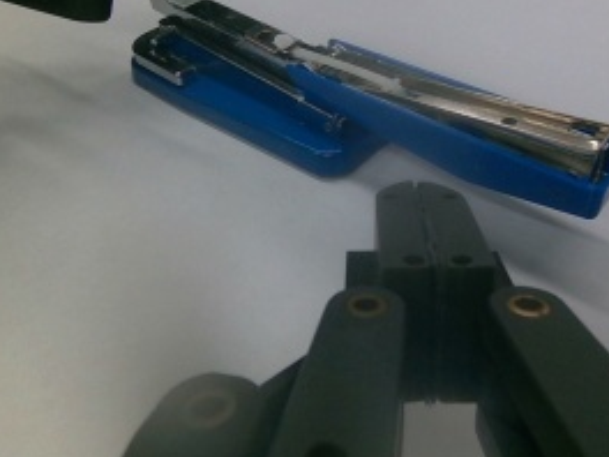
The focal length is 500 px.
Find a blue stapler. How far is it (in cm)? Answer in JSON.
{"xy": [319, 102], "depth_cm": 18.0}
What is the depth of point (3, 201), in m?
0.181
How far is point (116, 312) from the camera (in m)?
0.146
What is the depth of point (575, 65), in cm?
22.7
